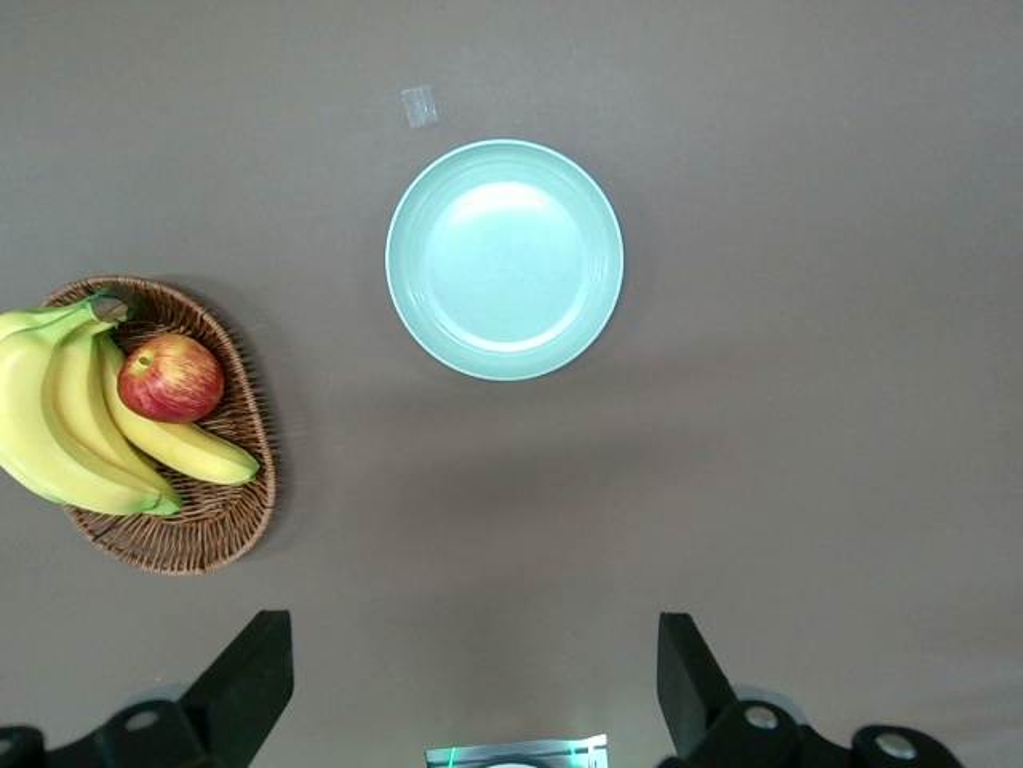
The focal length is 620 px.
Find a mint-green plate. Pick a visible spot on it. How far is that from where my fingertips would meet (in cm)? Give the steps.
Where the fingertips would meet: pixel (477, 625), depth ≈ 16.4 cm
Mint-green plate: pixel (505, 260), depth ≈ 53.2 cm
Forward = object depth - fingertip depth = 53.2 - 16.4 = 36.8 cm
Right of the fingertips ≈ 0.1 cm
Down from the fingertips ≈ -17.4 cm
Distance = √(forward² + right² + down²) = √(36.8² + 0.1² + (-17.4)²) = 40.7 cm
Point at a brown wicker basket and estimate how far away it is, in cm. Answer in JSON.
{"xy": [218, 524], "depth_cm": 58.7}
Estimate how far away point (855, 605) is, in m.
0.62
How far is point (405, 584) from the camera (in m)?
0.62
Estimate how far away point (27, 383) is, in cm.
45.0
